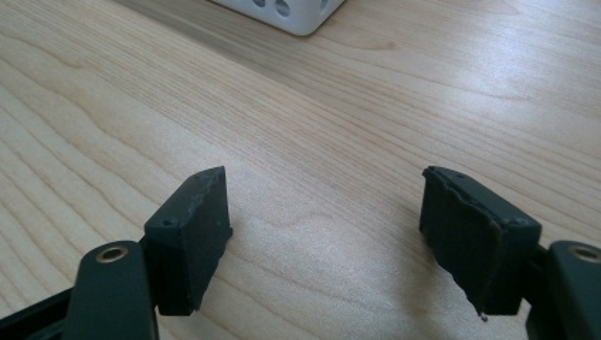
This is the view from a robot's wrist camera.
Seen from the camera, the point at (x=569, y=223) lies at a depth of 107 mm.
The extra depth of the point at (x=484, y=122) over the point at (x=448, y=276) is 30 mm.
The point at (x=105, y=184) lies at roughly 116 mm from the camera.
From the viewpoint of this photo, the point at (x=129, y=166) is 119 mm away.
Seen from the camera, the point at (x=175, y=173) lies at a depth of 118 mm.
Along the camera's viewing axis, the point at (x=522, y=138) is 125 mm out.
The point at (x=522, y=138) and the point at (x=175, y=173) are 139 mm apart.
